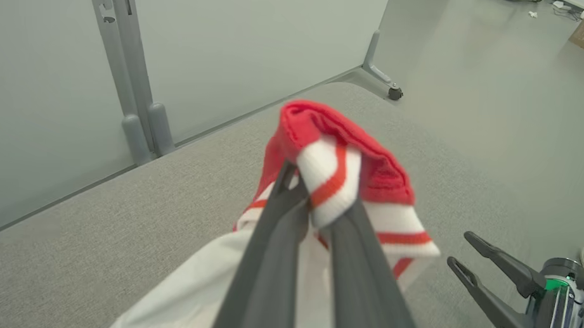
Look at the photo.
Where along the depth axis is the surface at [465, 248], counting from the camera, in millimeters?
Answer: 479 mm
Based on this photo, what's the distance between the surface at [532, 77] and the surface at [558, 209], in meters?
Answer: 1.058 m
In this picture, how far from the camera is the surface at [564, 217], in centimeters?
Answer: 110.3 cm
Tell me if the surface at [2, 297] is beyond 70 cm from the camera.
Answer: nope
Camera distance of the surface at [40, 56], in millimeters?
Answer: 515 mm
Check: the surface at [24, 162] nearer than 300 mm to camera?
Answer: nope
